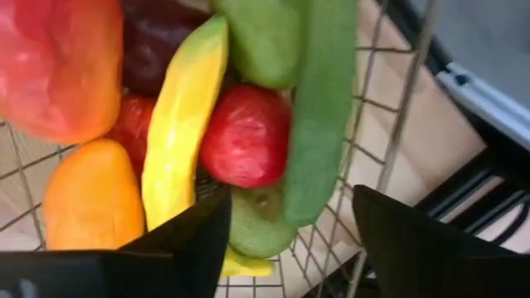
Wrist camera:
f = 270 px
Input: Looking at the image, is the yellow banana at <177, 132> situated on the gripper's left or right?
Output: left
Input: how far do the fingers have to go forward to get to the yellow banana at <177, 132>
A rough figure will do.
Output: around 2 inches
